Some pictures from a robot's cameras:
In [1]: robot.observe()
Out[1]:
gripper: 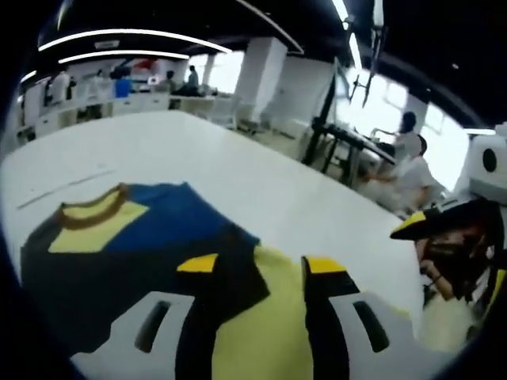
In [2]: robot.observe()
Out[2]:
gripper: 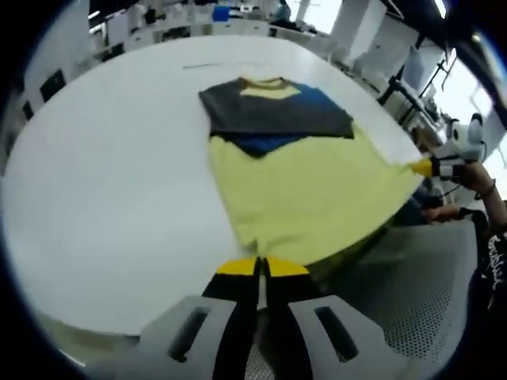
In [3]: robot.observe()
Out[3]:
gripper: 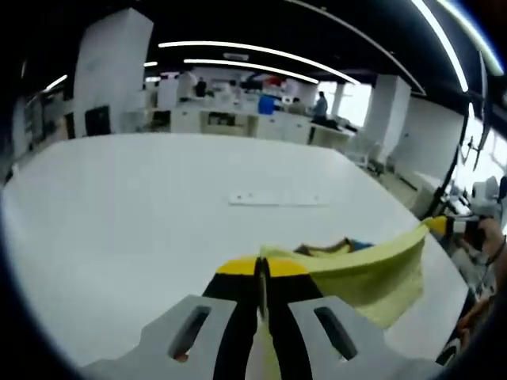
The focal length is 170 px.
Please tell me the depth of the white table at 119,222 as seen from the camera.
The white table at 119,222 sits about 25.9 cm away.

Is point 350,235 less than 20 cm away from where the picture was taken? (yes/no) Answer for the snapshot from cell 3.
No

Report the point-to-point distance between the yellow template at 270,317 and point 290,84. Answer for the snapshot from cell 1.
They're about 492.8 cm apart.

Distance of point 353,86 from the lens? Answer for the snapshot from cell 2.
55.5 cm from the camera.

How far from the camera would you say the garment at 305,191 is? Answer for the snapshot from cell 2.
Its depth is about 22.5 cm.

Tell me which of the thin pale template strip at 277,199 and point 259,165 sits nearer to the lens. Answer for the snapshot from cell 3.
The thin pale template strip at 277,199 is closer.

